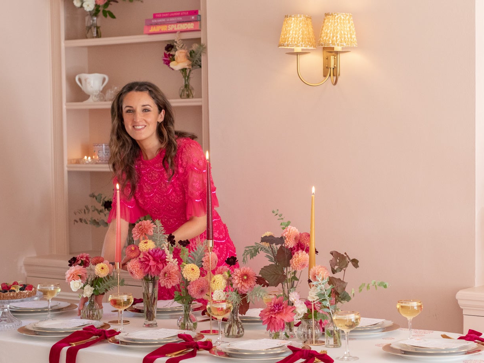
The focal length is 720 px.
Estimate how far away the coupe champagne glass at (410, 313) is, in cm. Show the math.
Edge pixels: (409, 299), (409, 338)
Physical size ~ 11.1 cm
Size in pixels = 338 - 299 = 39 px
Depth = focal length * physical size / size in pixels = 720 * 11.1 / 39 = 204.9 cm
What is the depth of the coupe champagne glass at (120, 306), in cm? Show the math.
Edge pixels: (121, 292), (121, 331)
Physical size ~ 12.4 cm
Size in pixels = 331 - 292 = 39 px
Depth = focal length * physical size / size in pixels = 720 * 12.4 / 39 = 228.9 cm
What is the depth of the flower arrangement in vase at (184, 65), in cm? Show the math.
Edge pixels: (197, 43), (182, 98)
Physical size ~ 32.0 cm
Size in pixels = sqrt((197 - 182)**2 + (98 - 43)**2) = 57 px
Depth = focal length * physical size / size in pixels = 720 * 32.0 / 57 = 404.2 cm
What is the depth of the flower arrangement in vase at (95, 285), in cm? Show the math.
Edge pixels: (87, 253), (87, 318)
Physical size ~ 23.0 cm
Size in pixels = 318 - 253 = 65 px
Depth = focal length * physical size / size in pixels = 720 * 23.0 / 65 = 254.8 cm
